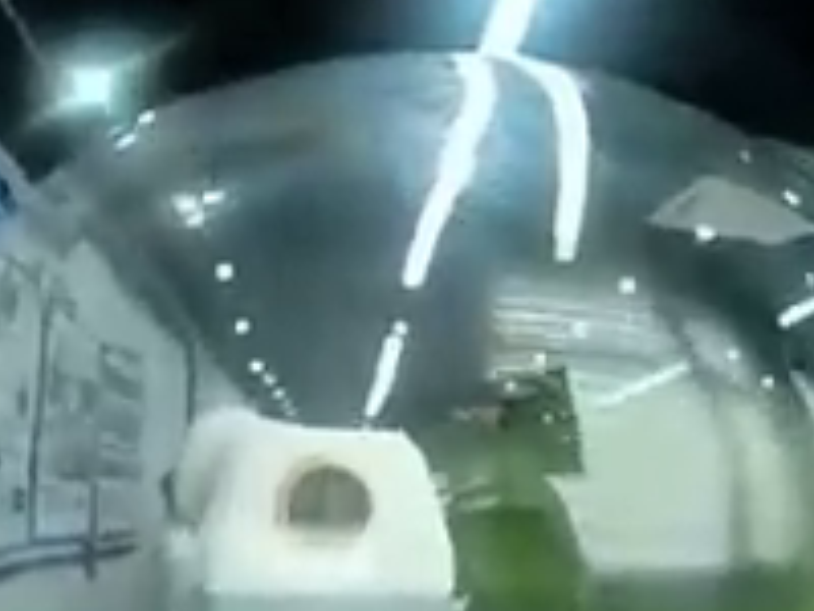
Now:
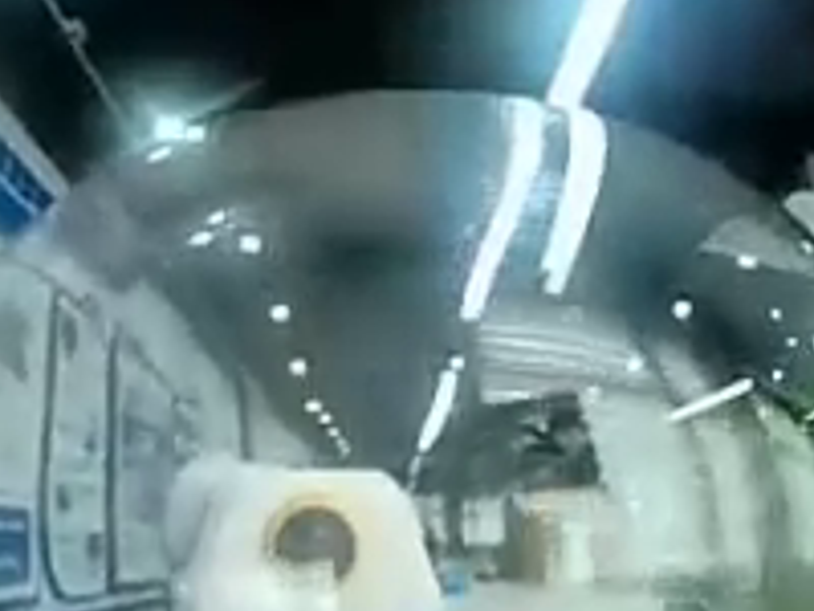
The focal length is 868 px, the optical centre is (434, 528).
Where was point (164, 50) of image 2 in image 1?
[93, 4]
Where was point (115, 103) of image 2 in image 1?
[43, 57]
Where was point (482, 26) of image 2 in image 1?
out of view
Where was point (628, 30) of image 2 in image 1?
[555, 1]
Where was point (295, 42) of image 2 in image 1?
out of view
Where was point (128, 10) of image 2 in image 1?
out of view
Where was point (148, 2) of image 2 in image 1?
out of view
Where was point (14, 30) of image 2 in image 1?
out of view
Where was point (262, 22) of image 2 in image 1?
out of view
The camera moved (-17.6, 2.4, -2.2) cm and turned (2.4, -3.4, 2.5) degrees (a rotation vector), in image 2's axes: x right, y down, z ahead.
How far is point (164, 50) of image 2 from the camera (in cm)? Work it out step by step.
In image 1: (93, 4)
Lens distortion: too large to triangulate
Depth ≈ 277.0 cm
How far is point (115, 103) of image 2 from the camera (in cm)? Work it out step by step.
In image 1: (43, 57)
Lens distortion: too large to triangulate
Depth ≈ 307.9 cm
